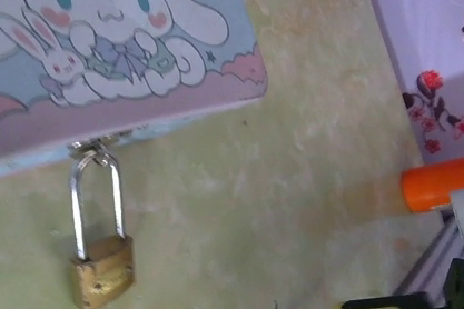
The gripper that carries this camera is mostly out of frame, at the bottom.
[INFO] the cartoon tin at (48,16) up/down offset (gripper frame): Up 48 millimeters.
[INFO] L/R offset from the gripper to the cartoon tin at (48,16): Left 51 millimeters.
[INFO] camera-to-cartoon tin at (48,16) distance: 136 millimeters.
